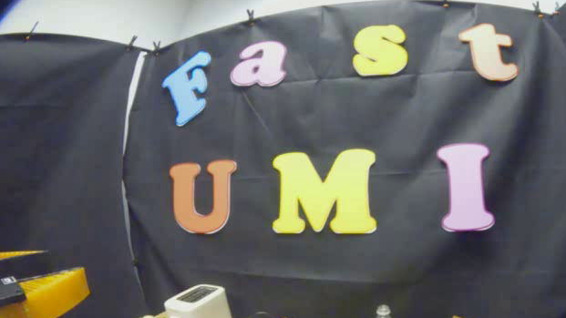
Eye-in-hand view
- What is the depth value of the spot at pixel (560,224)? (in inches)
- approximately 22.0in
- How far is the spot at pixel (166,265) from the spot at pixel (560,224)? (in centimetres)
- approximately 147.8cm
